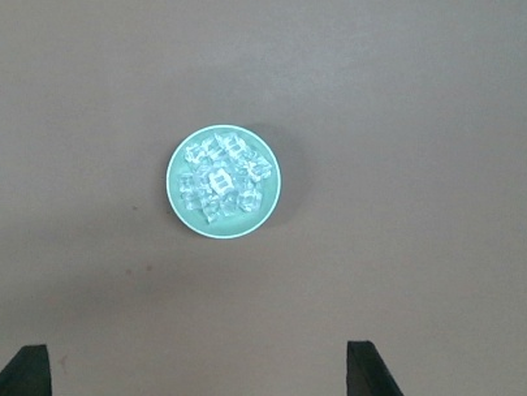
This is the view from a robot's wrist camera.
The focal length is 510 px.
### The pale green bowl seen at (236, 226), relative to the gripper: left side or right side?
Right, as far as I can tell.

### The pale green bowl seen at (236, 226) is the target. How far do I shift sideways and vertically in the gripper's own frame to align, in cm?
It's 2.0 cm right and 6.1 cm down in the gripper's frame.

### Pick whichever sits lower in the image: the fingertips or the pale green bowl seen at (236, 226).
In the image, the fingertips appear lower than the pale green bowl seen at (236, 226).

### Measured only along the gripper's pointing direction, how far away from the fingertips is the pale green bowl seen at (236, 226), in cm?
Still 44.1 cm.

